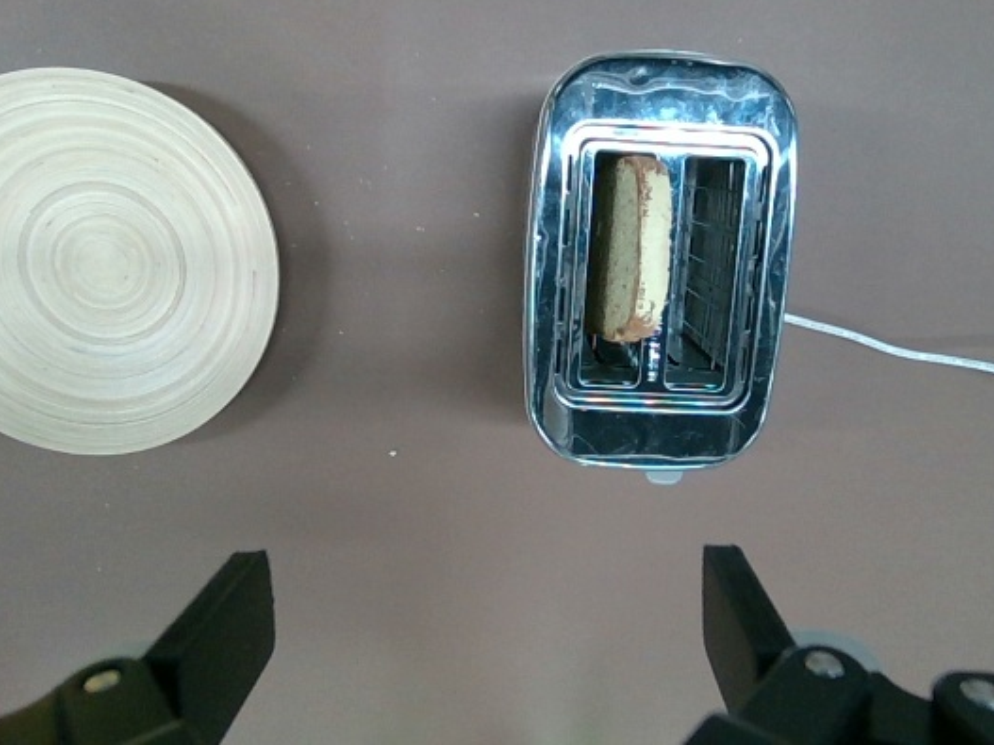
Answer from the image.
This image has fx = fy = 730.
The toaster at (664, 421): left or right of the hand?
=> right
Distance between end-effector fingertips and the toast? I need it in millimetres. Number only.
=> 255
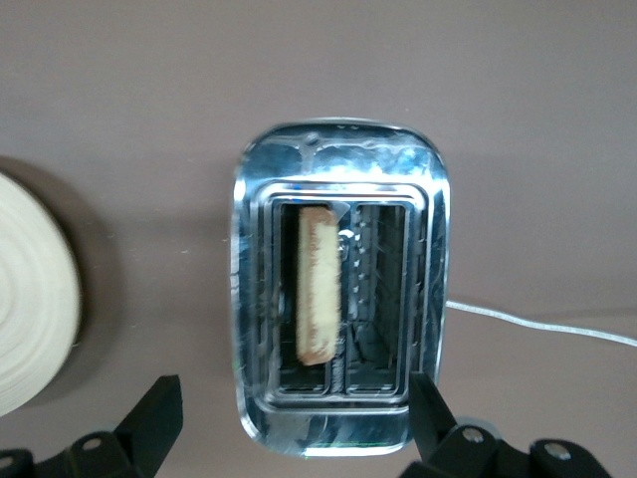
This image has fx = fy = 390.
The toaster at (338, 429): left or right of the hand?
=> right
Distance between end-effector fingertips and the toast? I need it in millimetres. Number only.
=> 74
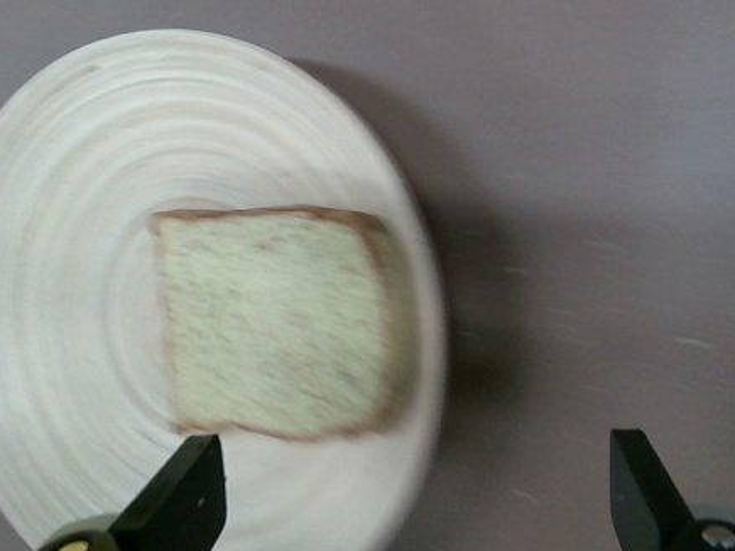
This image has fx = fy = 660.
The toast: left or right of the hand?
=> left
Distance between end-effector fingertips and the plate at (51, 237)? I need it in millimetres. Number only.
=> 312
